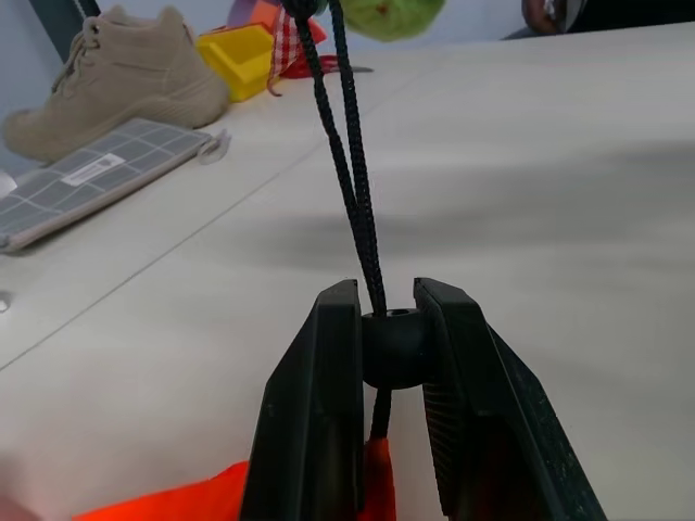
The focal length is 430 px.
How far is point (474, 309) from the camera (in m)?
0.078
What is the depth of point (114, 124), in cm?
49.0
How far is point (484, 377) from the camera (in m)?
0.066
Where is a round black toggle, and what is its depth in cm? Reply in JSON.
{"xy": [394, 339], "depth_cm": 8.1}
